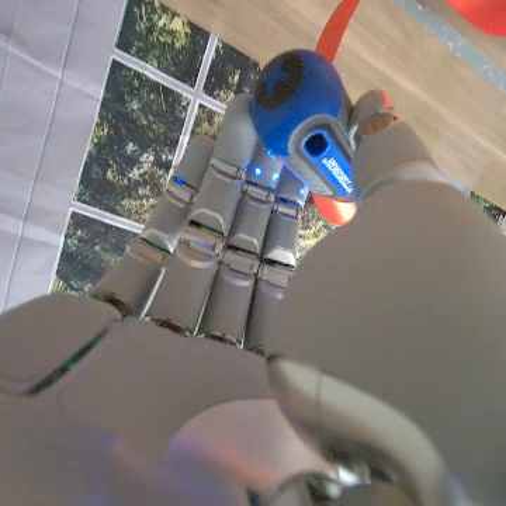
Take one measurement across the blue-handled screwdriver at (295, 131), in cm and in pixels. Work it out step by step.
Physical size ≈ 2.9 cm
Opposite edges: (261, 141), (348, 117)
Size in the image = √((348 − 261)² + (141 − 117)²) = 90 px
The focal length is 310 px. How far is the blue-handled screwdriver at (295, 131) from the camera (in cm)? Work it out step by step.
Depth = focal length × physical size / size in the image = 310 × 2.9 / 90 = 10.0 cm
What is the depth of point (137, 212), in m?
0.467
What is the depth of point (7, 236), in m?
0.427
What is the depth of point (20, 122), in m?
0.405
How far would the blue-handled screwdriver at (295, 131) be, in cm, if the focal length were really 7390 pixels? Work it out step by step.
Depth = focal length × physical size / size in the image = 7390 × 2.9 / 90 = 238.1 cm
